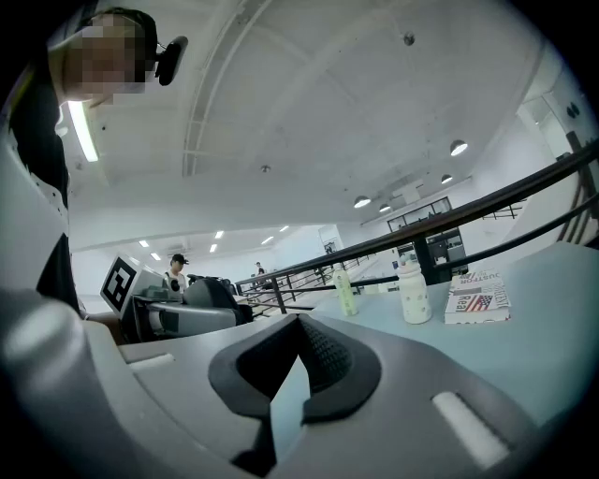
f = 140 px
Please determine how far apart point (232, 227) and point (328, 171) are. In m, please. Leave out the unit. 3.29
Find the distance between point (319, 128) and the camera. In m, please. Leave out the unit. 2.60
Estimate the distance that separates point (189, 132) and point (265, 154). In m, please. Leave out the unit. 1.72
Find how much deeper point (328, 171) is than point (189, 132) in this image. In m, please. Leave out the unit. 2.56
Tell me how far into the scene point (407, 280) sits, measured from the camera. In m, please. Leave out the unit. 0.31
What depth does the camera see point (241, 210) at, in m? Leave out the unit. 3.24
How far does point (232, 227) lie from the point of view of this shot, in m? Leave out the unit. 3.10
